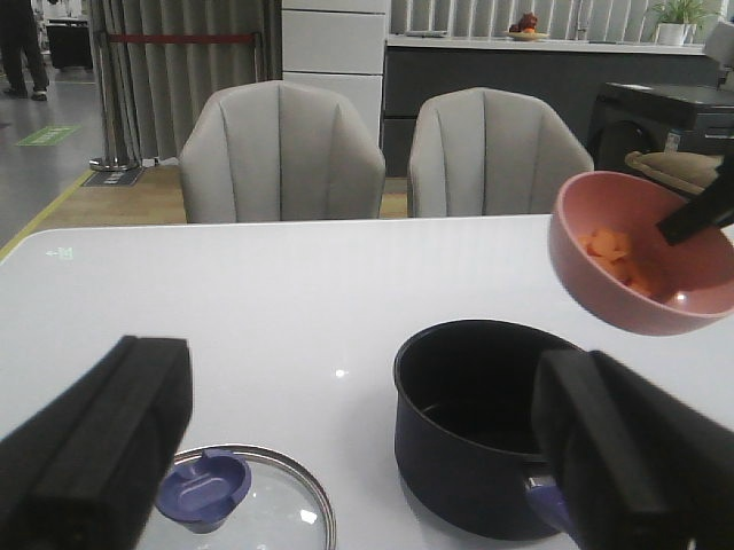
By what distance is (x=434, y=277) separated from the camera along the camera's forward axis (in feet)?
2.551

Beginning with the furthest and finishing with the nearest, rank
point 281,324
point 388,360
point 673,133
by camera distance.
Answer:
point 673,133, point 281,324, point 388,360

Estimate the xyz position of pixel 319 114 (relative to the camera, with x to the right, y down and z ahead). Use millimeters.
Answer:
(-116, -322, 1337)

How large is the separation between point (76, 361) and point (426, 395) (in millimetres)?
350

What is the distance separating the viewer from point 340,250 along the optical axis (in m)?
0.850

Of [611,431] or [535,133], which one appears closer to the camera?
[611,431]

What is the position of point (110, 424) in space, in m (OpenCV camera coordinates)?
(-0.035, 0.024, 0.077)

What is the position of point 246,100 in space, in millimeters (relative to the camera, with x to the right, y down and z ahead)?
(-284, -347, 1311)

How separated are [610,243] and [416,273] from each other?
1.301 feet

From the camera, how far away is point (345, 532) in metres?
0.398

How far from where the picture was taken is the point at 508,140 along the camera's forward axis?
4.643 ft

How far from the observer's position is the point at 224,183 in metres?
1.272

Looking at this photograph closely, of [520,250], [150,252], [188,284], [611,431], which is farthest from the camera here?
[520,250]

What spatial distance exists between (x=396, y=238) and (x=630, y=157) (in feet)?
4.094

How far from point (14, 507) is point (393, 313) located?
624mm

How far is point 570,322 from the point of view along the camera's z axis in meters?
0.681

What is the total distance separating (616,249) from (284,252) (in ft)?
1.716

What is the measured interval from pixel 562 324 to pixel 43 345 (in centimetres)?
57.7

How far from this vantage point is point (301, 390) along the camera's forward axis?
0.539 metres

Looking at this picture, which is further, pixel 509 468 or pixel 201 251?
pixel 201 251

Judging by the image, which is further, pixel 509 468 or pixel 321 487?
pixel 321 487

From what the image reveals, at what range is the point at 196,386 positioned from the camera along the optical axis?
1.767 feet

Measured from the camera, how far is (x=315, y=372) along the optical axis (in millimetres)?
565
